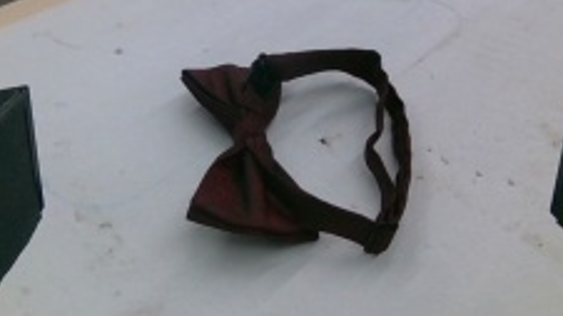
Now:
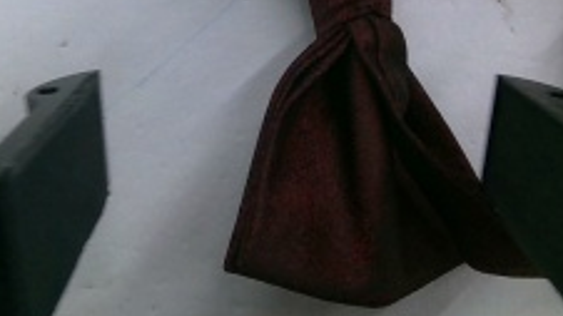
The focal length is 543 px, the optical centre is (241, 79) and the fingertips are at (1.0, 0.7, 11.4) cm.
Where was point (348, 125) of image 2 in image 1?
[243, 171]
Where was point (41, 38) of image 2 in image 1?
[111, 170]
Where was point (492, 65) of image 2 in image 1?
[324, 169]
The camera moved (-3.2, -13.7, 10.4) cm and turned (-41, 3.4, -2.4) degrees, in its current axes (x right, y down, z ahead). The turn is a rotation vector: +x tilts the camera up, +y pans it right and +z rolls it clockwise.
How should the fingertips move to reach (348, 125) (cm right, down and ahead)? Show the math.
In image 1: (243, 171)
Lens distortion: small
With the camera's turn undone = (243, 171) rotated by (41, -3.4, 2.4) degrees = (212, -253)
Parallax in y = -253 - 125 = -378 px
Pixels from centre = -253 - 79 = -332 px
Depth = (focal length * move down - pixels from centre * move ahead) / parallax = (543 * (-13.7) - (-332) * 10.4) / (-378) = (-7439.1 - (-3452.8)) / (-378) = -3986.3 / (-378) = 10.5 cm
Right of the camera = (x - centre x) * depth / focal length = (348 - 241) * 10.5 / 543 = 2.1 cm
Down from the camera = (y - centre y) * depth / focal length = (125 - 79) * 10.5 / 543 = 0.9 cm
From the fingertips = (right, down, depth) - fingertips = (2.1, 0.9, 10.5) - (1.0, 0.7, 11.4) = (1.1, 0.2, -0.9) cm
Between the fingers? yes
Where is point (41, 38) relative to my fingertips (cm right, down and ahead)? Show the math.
In image 1: (111, 170)
Lens distortion: small
With the camera's turn undone = (111, 170) rotated by (41, -3.4, 2.4) degrees = (56, -264)
Parallax in y = -264 - 38 = -302 px
Pixels from centre = -264 - 79 = -343 px
Depth = (focal length * move down - pixels from centre * move ahead) / parallax = (543 * (-13.7) - (-343) * 10.4) / (-302) = (-7439.1 - (-3567.2)) / (-302) = -3871.9 / (-302) = 12.8 cm
Right of the camera = (x - centre x) * depth / focal length = (41 - 241) * 12.8 / 543 = -4.7 cm
Down from the camera = (y - centre y) * depth / focal length = (38 - 79) * 12.8 / 543 = -1.0 cm
From the fingertips = (right, down, depth) - fingertips = (-4.7, -1.0, 12.8) - (1.0, 0.7, 11.4) = (-5.7, -1.7, 1.4) cm
Between the fingers? no
